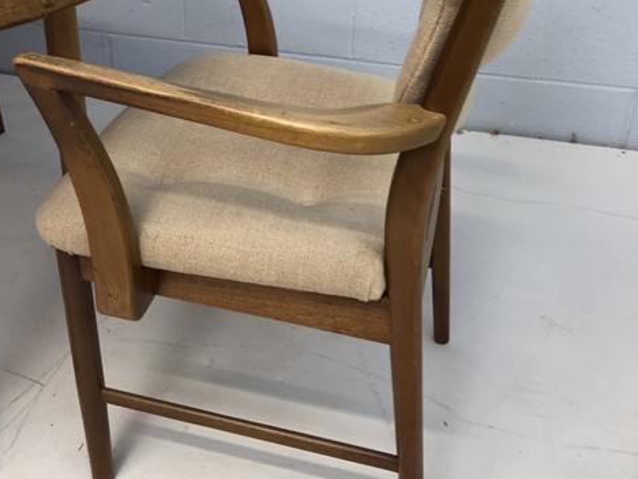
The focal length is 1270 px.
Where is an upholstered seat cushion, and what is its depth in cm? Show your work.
Pixel: (247, 187)
Opposite edges: (64, 179), (386, 195)
Span in pixels = √((386 − 64)² + (195 − 179)²) = 322 px
Actual span ≈ 39.3 cm
Distance from the camera = focal length × actual span ÷ span in pixels = 1270 × 39.3 ÷ 322 = 155.0 cm
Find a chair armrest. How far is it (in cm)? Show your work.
Pixel: (243, 111)
Opposite edges: (18, 74), (435, 139)
Span in pixels = √((435 − 18)² + (139 − 74)²) = 422 px
Actual span ≈ 45.7 cm
Distance from the camera = focal length × actual span ÷ span in pixels = 1270 × 45.7 ÷ 422 = 137.5 cm
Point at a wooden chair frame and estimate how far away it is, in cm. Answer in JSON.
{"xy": [315, 133], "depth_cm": 135.2}
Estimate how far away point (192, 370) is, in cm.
192.1
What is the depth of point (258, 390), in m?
1.88
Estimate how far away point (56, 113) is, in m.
1.43
